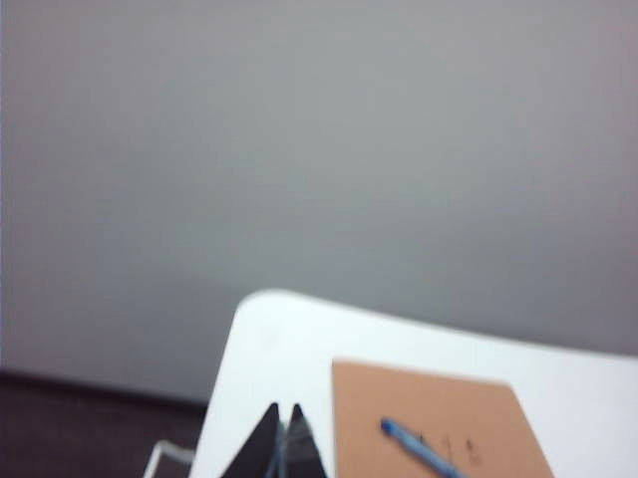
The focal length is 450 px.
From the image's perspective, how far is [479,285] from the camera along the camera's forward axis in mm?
909

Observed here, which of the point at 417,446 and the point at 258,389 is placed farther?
the point at 258,389

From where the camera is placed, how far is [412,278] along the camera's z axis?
0.908m

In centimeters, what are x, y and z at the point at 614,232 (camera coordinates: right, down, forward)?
(52.5, -1.4, 83.2)

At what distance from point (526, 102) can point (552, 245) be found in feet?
0.938

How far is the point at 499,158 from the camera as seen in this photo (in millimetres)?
770

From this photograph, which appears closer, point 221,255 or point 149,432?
point 221,255

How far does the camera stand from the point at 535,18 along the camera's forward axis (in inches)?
25.85

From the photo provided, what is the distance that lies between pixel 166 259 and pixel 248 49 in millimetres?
443

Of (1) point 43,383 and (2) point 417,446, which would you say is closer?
(2) point 417,446

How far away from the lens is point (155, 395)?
1130 millimetres

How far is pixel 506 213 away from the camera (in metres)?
0.823

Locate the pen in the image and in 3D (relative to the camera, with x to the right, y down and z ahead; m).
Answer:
(418, 451), at (0.071, 0.165, 0.355)

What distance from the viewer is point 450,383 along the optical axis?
0.437 metres

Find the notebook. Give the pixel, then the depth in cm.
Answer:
(399, 408), 39.7 cm

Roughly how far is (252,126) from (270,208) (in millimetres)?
155

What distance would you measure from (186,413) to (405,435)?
94.5 centimetres

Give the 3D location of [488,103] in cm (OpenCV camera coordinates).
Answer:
(25.6, -21.8, 72.2)

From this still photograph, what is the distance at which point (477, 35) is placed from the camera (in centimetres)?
67.1
